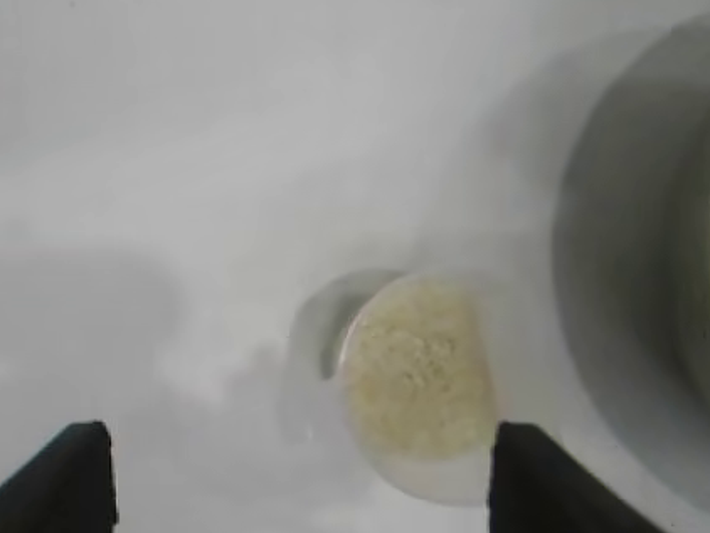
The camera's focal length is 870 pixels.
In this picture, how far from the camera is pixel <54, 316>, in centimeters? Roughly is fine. 30 cm
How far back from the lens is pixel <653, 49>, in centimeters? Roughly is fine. 35 cm
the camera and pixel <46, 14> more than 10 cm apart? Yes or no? yes
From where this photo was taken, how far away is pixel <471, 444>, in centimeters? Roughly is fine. 31 cm
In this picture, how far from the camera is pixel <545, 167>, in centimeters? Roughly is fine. 34 cm
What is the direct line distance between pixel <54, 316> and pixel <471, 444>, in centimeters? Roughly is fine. 15 cm
